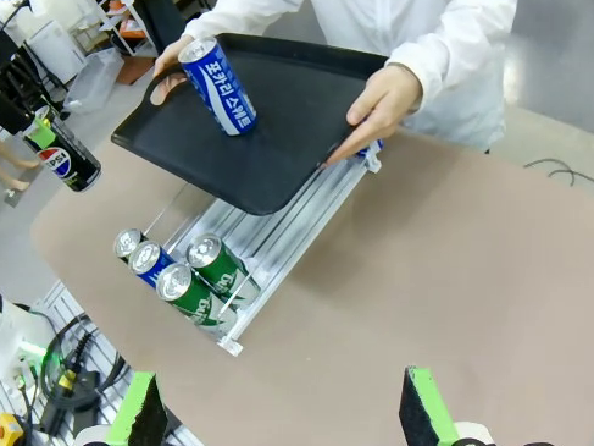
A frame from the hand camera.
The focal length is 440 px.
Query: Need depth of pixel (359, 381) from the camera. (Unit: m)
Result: Pixel (359, 381) appears at a camera distance of 0.530 meters.
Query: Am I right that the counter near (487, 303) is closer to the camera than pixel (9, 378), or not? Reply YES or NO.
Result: YES
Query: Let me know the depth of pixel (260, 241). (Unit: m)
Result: Pixel (260, 241) sits 0.703 meters from the camera.
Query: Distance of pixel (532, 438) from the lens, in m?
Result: From where the picture was taken, pixel (532, 438) is about 0.418 meters away.
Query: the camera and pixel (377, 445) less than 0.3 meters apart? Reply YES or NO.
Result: NO
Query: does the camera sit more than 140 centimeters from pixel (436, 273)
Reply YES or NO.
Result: NO
